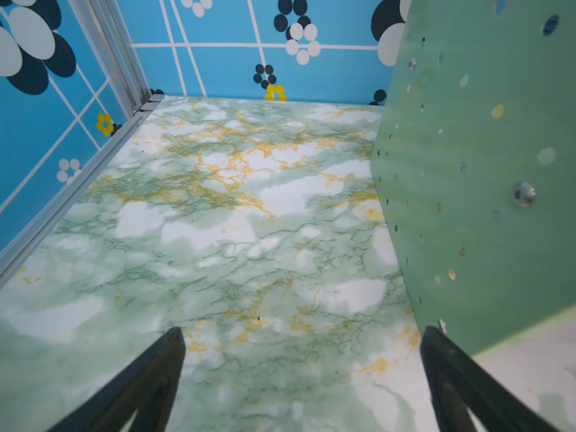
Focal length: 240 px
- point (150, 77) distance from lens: 0.416m
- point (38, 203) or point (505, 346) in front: point (505, 346)
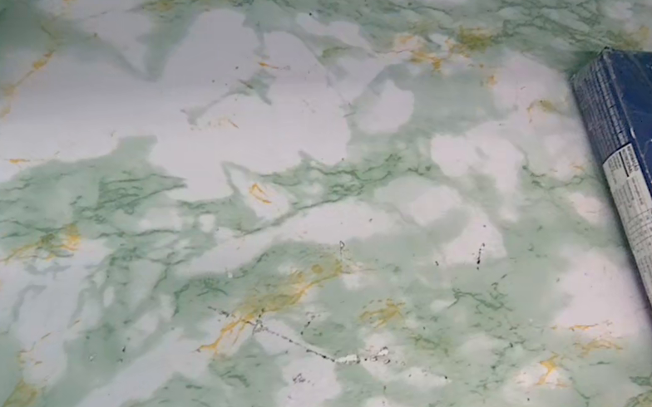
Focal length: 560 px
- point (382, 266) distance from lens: 0.276m
